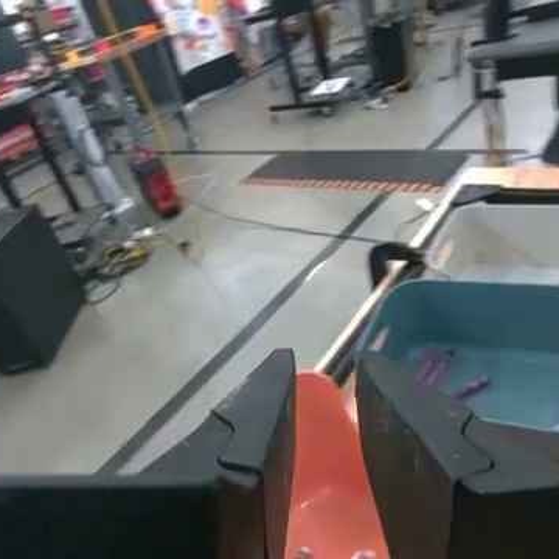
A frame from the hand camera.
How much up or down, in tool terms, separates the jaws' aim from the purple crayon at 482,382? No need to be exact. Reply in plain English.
In the gripper's frame, the purple crayon at 482,382 sits relative to its pointing line, up or down, at 191 mm down.
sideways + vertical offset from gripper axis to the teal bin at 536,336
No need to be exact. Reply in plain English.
The sideways and vertical offset from the gripper's axis to the teal bin at 536,336 is 230 mm right and 152 mm down.
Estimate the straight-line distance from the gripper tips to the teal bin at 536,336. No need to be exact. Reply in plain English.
The teal bin sits 432 mm from the gripper's fingertips.
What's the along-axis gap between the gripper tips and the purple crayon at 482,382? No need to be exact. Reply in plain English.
Along where the gripper points, the separation between its tips and the purple crayon at 482,382 is 312 mm.
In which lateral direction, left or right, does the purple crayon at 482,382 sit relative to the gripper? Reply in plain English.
From the hand's current position, the purple crayon at 482,382 is to the right.
